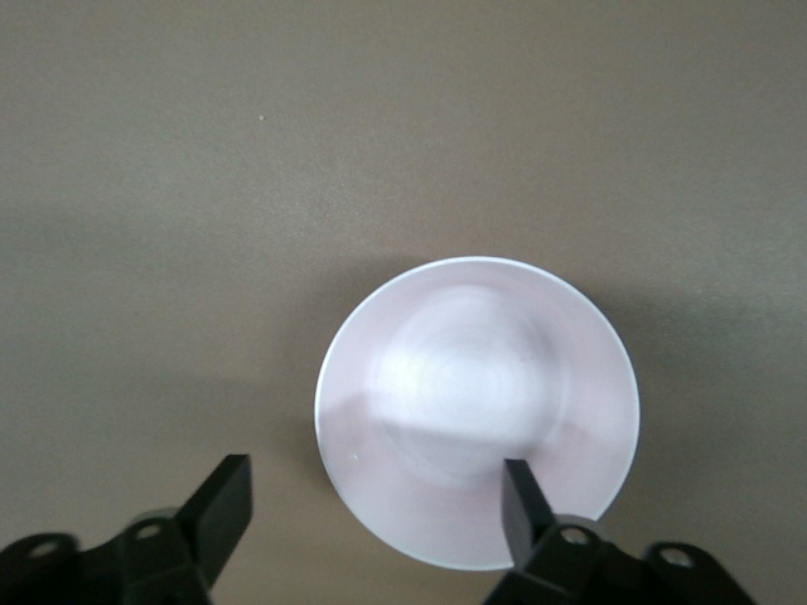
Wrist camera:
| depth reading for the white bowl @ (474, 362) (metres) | 0.22 |
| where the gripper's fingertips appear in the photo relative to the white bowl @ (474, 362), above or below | below |
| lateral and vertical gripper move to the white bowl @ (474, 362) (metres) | 0.04 to the right, 0.03 up |
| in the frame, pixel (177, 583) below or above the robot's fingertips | below |
